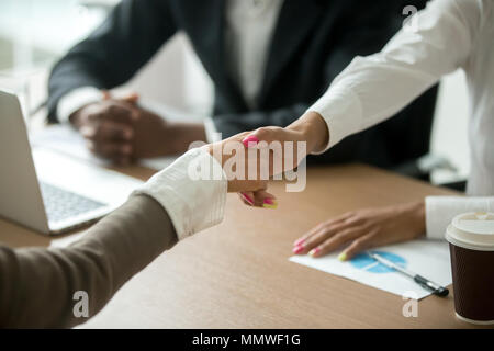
- real distance the ballpoint pen at pixel (413, 275) to the point at (296, 30): 2.3 feet.
- the point at (296, 30) or the ballpoint pen farther away: The point at (296, 30).
- line length the point at (407, 64) to the point at (355, 171): 1.0 feet.
- the point at (154, 240) z distance from camera: 3.3 feet.
- the point at (407, 64) or the point at (355, 171) nearer camera: The point at (407, 64).
